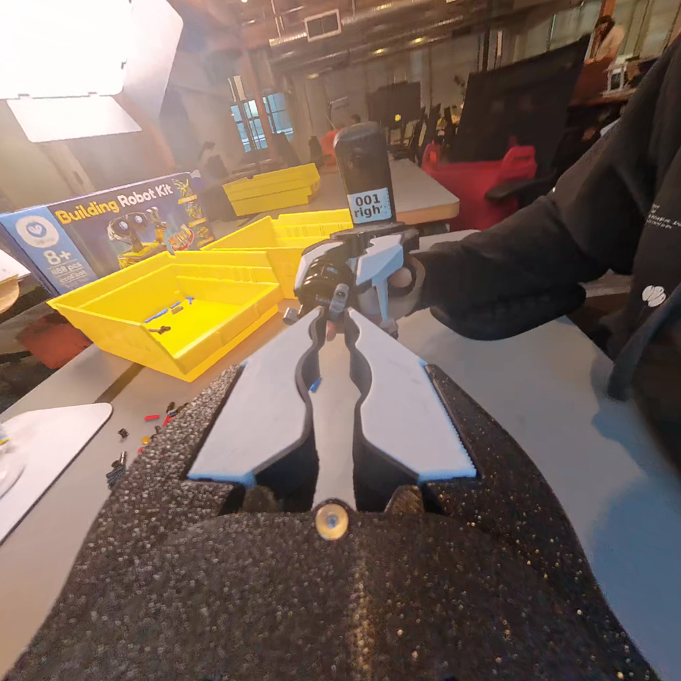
Prompt: What's the depth of the yellow bin @ (184, 355) in this frame? I need it in millimetres.
Response: 342 millimetres

Prompt: which is deeper the spot at (193, 145) or the spot at (259, 317)
Response: the spot at (193, 145)

Prompt: camera distance: the small grey connector @ (339, 294) less than the spot at (448, 114)? Write 1 for yes and 0 for no.
Response: 1

Prompt: In this photo, does the spot at (40, 563) lie less than 500 millimetres from the point the shot was taken from? Write 1 for yes and 0 for no.
Response: 1

Prompt: Which is farther away in this picture, the spot at (288, 442) or the spot at (1, 497)?
Response: the spot at (1, 497)

